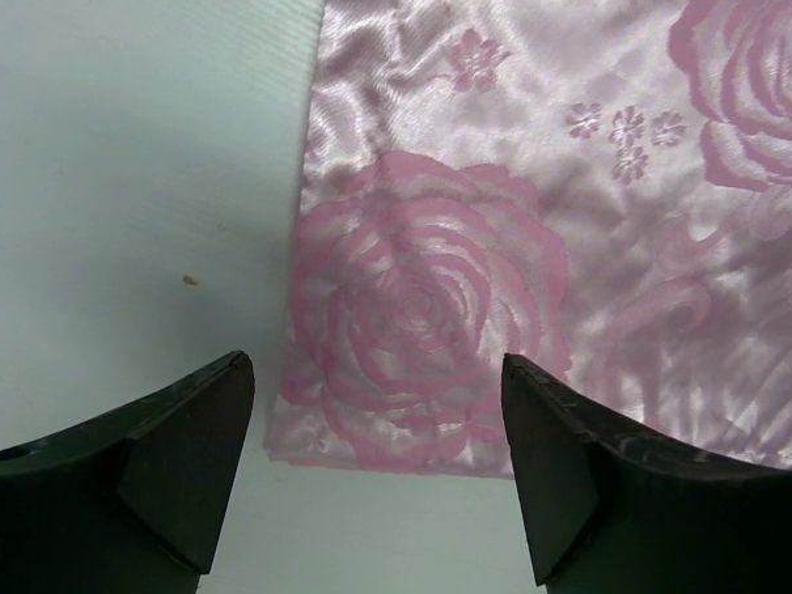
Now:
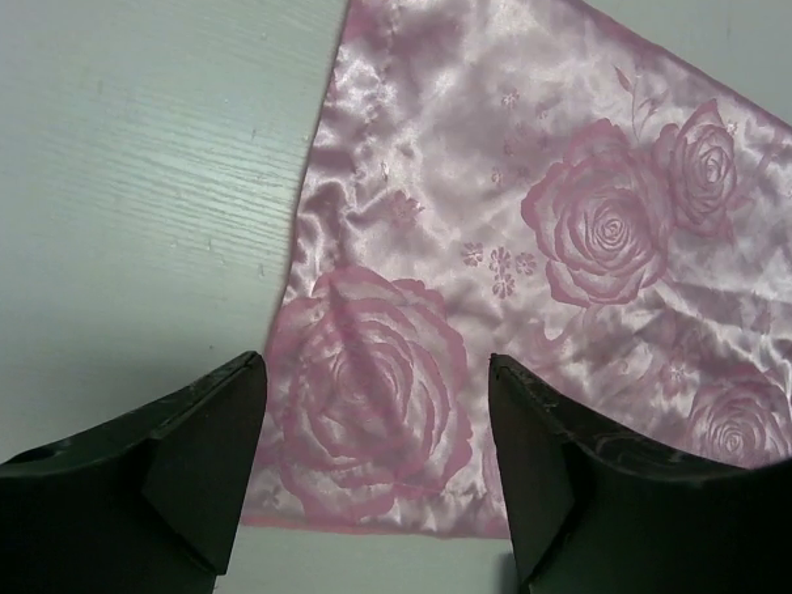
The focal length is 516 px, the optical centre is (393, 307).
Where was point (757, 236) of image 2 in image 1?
out of view
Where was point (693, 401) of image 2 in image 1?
out of view
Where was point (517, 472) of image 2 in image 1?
on the gripper
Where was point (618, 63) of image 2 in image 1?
out of view
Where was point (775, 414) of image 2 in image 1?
out of view
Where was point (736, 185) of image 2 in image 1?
out of view
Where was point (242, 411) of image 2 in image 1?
on the gripper
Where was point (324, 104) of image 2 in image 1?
out of view
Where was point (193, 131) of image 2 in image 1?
out of view
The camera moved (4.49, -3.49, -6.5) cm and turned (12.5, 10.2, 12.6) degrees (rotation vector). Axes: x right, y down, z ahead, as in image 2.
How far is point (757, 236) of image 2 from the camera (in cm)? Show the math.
Match in image 1: out of view, so can't triangulate
Depth ≈ 44.9 cm
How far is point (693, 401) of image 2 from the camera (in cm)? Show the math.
Match in image 1: out of view, so can't triangulate
Depth ≈ 43.2 cm
